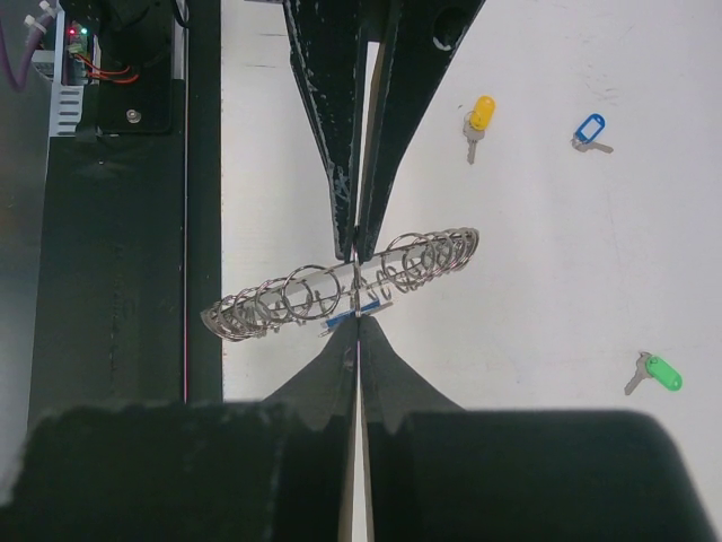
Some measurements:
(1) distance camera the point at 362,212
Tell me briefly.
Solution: 5.6 in or so.
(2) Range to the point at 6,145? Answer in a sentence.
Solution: The point at 6,145 sits about 16.9 in away.
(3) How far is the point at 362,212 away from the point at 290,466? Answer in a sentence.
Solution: I'd say 4.4 in.
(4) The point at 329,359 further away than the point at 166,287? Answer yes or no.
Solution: no
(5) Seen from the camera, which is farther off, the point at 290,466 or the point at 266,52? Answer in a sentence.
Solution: The point at 266,52, it's more distant.
